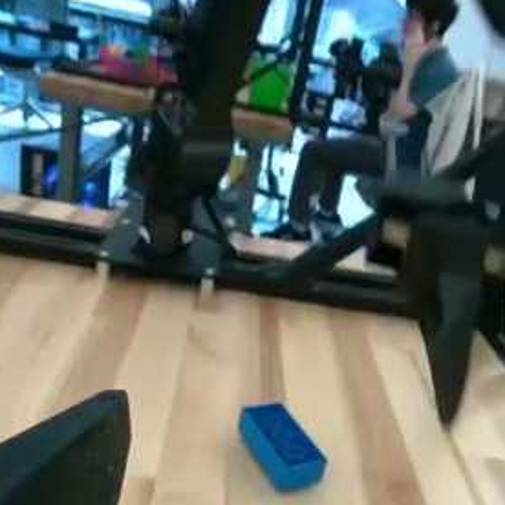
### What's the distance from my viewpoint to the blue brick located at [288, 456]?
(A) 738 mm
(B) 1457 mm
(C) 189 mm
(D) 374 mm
(D)

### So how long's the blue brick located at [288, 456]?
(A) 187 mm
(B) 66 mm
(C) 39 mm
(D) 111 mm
(B)

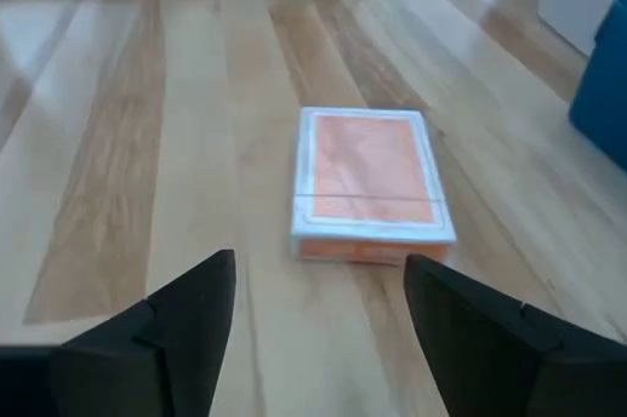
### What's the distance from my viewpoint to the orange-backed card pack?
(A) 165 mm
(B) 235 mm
(A)

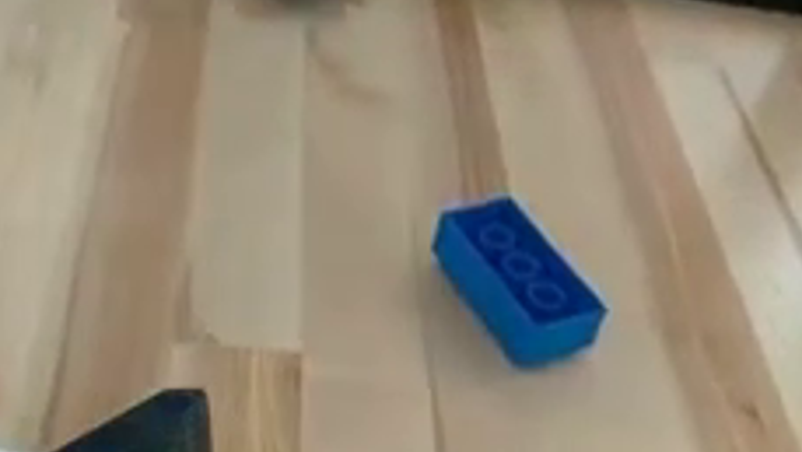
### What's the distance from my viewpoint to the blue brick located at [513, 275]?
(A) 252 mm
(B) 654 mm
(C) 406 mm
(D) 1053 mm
(C)

